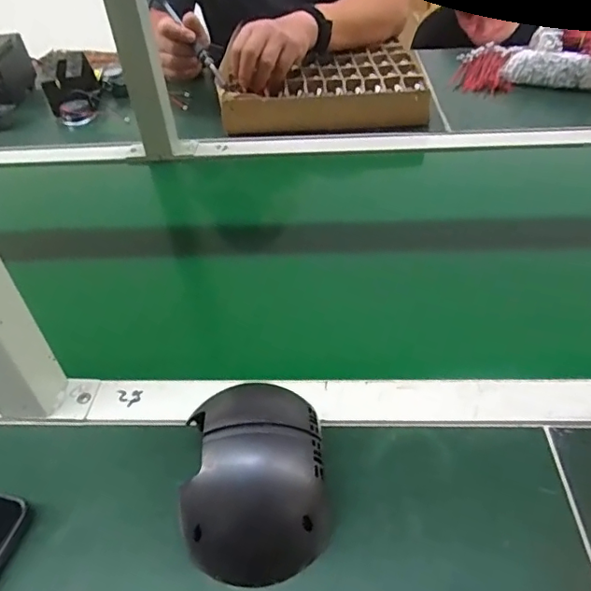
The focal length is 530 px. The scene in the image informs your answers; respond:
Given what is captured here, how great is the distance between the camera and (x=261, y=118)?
2.532 ft

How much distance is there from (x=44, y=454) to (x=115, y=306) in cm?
38.7

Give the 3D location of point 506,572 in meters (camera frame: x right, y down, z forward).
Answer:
(0.124, 0.163, 0.308)

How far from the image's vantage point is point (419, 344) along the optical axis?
919 mm

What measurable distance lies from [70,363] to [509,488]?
59.1 cm

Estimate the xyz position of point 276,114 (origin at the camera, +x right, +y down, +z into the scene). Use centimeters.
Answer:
(-2.7, -26.4, 77.1)

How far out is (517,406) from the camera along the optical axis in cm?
40.2

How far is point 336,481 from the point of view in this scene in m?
0.356

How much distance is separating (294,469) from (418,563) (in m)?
0.093

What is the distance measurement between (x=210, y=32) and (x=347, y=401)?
95.7 cm

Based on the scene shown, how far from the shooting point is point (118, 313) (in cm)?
76.3

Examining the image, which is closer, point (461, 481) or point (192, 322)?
point (461, 481)

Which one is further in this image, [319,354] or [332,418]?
[319,354]

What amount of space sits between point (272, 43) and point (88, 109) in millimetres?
344

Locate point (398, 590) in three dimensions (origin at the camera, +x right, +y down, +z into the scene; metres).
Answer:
(0.060, 0.173, 0.307)

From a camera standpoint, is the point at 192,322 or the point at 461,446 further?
the point at 192,322

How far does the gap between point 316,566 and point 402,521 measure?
6.2 cm

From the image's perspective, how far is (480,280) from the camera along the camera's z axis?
890 millimetres

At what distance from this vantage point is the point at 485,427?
38.9cm

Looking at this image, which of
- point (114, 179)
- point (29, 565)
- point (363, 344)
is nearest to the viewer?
point (29, 565)

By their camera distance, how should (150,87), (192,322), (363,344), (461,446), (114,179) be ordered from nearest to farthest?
(461,446) → (150,87) → (114,179) → (192,322) → (363,344)

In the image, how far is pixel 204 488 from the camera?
0.316 meters

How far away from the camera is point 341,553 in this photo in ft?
1.059
